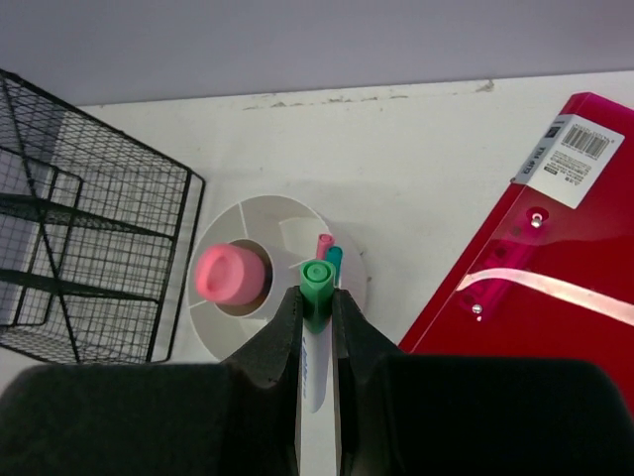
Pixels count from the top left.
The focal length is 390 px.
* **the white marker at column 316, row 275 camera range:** 129 millimeters
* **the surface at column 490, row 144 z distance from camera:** 358 millimeters
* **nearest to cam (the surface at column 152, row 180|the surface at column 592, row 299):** The surface at column 592, row 299
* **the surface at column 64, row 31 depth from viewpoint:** 425 millimeters
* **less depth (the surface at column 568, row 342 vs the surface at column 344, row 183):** The surface at column 568, row 342
